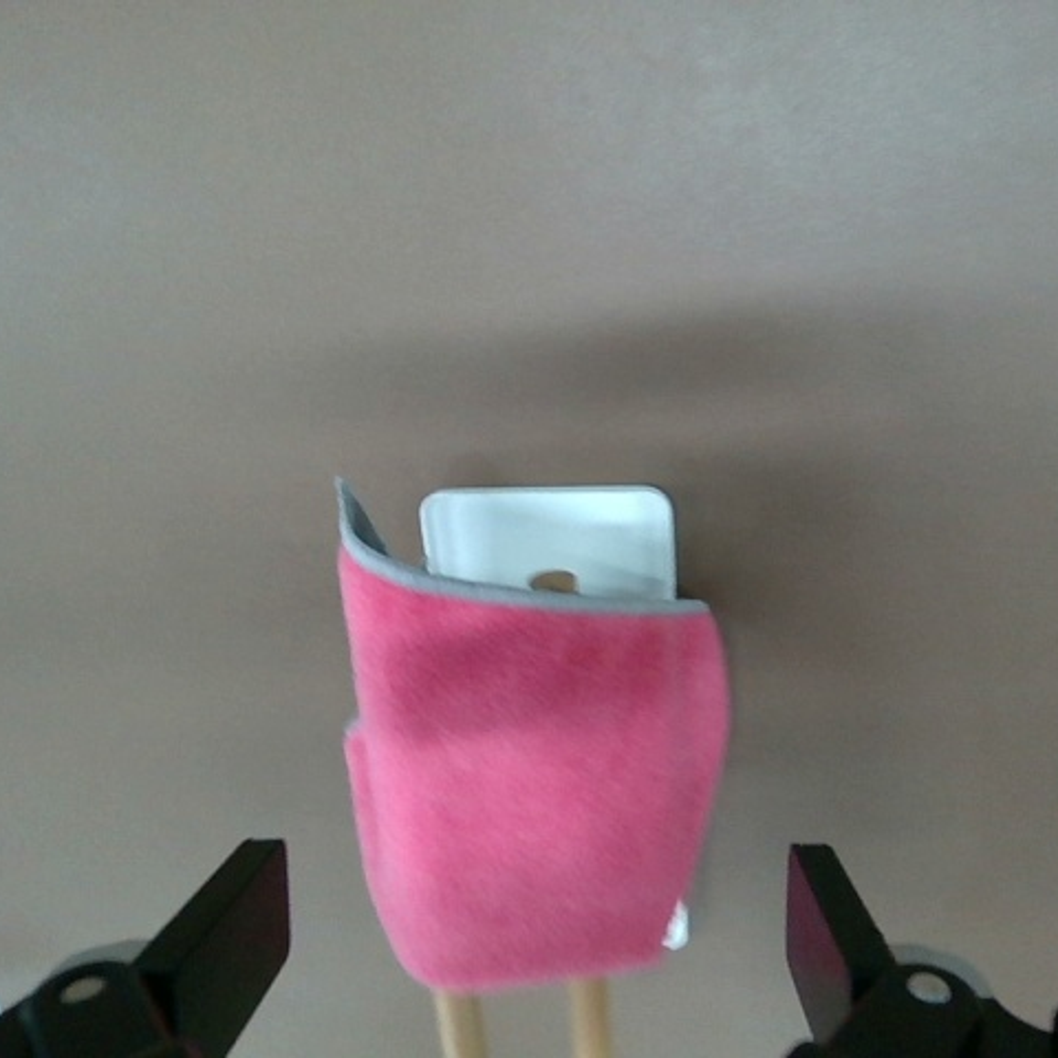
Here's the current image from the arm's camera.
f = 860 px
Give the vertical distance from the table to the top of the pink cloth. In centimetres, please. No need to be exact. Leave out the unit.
14
